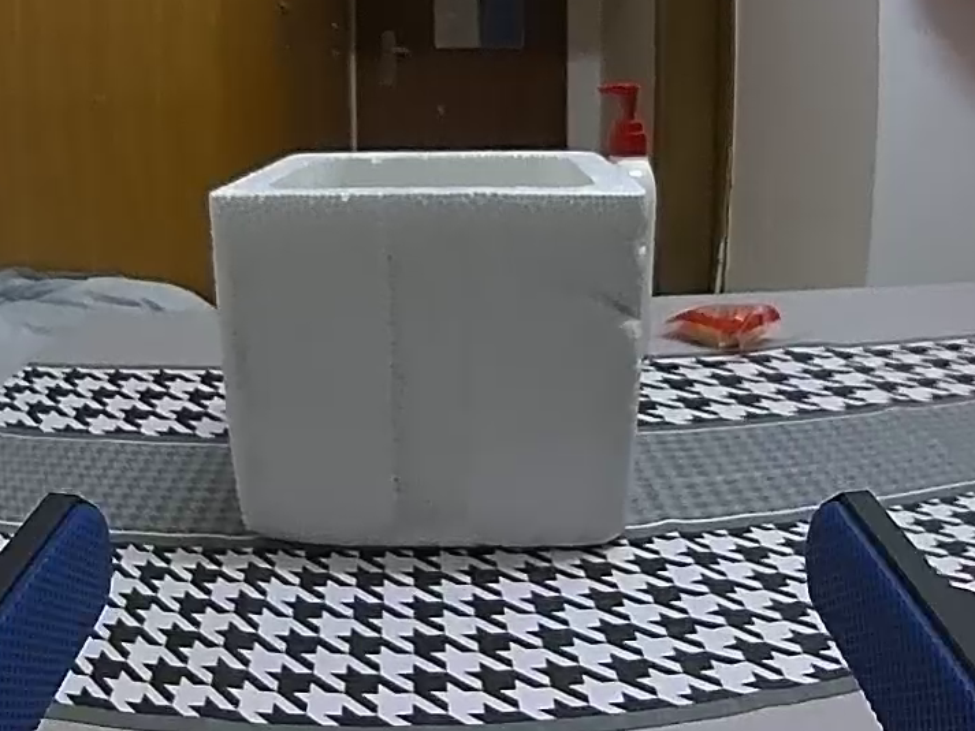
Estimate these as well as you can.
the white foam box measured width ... 7 inches
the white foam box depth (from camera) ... 13 inches
